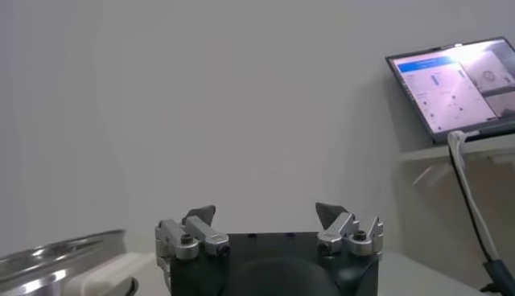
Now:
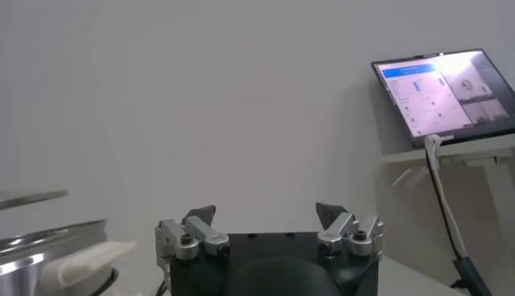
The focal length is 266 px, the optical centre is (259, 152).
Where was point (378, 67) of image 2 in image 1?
[393, 61]
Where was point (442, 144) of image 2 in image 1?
[466, 140]
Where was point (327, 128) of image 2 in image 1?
[342, 127]
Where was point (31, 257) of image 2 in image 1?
[54, 274]
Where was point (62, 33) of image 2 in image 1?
[74, 44]
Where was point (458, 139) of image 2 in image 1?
[484, 135]
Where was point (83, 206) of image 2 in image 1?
[101, 214]
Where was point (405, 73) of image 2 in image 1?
[422, 67]
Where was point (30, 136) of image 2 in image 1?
[47, 146]
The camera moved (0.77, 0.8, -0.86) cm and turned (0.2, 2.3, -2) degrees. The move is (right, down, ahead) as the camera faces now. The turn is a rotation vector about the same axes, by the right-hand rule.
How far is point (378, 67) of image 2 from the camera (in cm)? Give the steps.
In image 1: (393, 61)
Lens distortion: small
With the camera's turn undone = (393, 61) rotated by (-0.2, -2.3, 2) degrees = (383, 68)
Parallax in x = 383 - 378 = 5 px, too small to triangulate
Depth ≈ 63.9 cm
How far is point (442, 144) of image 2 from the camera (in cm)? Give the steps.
In image 1: (466, 140)
Lens distortion: small
With the camera's turn undone = (466, 140) rotated by (-0.2, -2.3, 2) degrees = (450, 148)
Parallax in x = 450 - 442 = 8 px, too small to triangulate
Depth ≈ 46.7 cm
